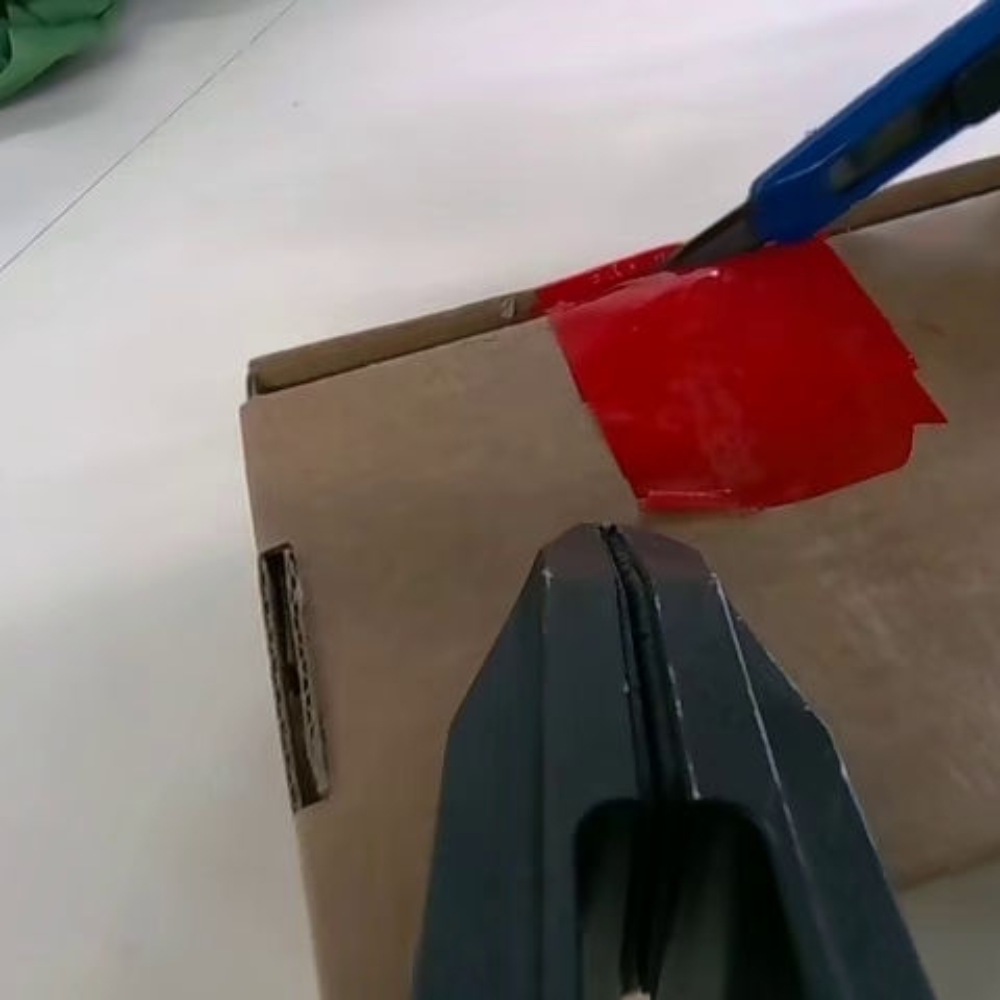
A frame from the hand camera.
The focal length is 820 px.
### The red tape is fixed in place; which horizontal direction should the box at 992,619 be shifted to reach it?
left

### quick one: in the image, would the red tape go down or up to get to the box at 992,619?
down

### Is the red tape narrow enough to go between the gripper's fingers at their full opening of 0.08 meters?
yes

